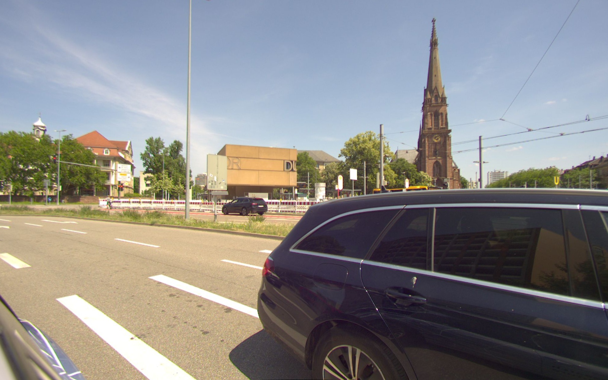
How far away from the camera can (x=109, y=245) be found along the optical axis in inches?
383

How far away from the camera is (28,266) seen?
683 cm

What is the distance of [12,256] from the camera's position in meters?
8.12

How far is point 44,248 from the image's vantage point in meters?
9.23

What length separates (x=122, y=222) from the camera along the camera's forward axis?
57.7ft

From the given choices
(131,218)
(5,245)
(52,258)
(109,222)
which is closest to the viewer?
(52,258)

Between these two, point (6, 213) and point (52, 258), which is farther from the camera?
point (6, 213)

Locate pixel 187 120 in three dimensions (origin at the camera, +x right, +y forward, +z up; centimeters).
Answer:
(-572, 1624, 343)

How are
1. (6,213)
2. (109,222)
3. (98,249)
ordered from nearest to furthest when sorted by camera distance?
(98,249) < (109,222) < (6,213)

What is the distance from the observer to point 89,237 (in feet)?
38.5

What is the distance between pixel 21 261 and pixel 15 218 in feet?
69.2

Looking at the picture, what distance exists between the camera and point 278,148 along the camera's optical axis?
132 ft

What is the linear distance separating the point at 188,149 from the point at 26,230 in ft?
27.7

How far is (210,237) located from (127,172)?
132 feet

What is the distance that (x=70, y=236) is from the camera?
12.4 meters

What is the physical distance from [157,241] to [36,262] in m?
3.49

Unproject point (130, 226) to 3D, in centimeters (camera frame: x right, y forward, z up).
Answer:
(-858, 1611, -188)

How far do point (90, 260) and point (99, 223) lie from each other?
12869 millimetres

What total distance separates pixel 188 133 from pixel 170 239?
23.5ft

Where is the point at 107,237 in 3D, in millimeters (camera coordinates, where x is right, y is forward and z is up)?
(-7072, 11662, -1746)

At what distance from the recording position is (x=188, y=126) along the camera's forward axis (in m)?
16.3

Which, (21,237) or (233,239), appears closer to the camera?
(233,239)

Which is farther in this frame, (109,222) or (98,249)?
(109,222)
